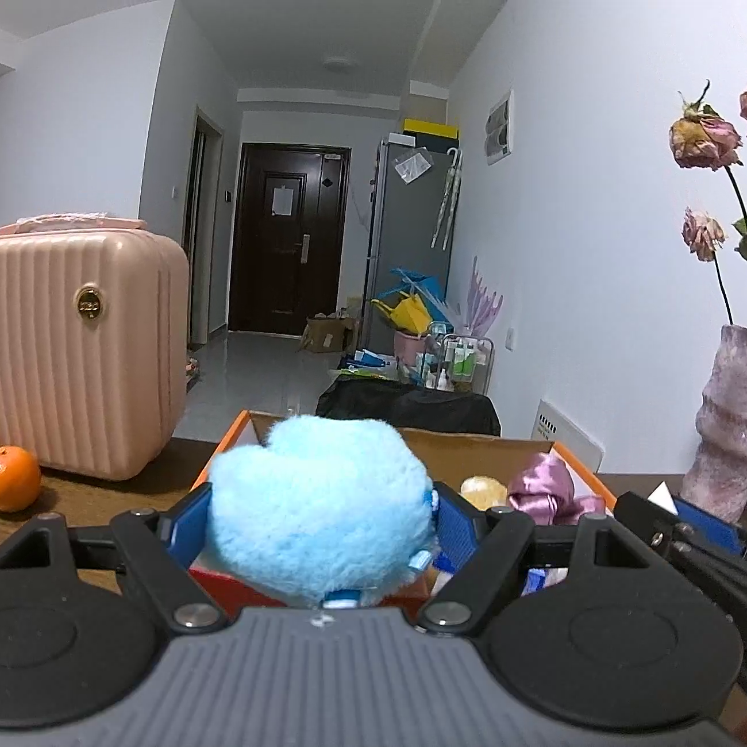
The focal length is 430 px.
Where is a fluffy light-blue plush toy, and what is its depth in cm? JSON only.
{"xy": [322, 512], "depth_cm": 12.0}
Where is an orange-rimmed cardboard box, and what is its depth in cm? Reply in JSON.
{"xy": [234, 431], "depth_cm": 36.1}
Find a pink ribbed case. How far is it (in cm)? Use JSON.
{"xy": [55, 350], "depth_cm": 32.3}
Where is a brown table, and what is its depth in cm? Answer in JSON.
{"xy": [107, 495], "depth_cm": 36.0}
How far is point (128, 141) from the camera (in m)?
2.13
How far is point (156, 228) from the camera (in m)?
2.57
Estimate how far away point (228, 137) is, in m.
3.71
